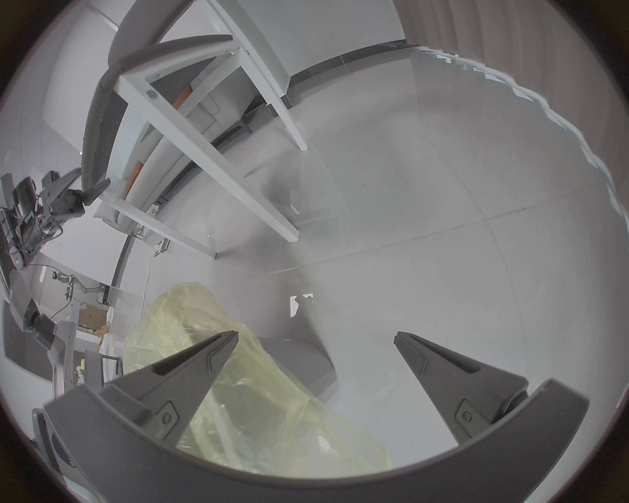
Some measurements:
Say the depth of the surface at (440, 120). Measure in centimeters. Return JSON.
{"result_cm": 54.3}

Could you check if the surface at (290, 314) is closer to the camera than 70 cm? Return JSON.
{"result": true}

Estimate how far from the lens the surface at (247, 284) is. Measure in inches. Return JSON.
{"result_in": 20.3}

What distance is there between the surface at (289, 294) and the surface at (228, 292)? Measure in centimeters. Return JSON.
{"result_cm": 24.6}

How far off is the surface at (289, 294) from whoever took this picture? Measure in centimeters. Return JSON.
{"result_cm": 44.2}

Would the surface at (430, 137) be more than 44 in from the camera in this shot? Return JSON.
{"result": false}

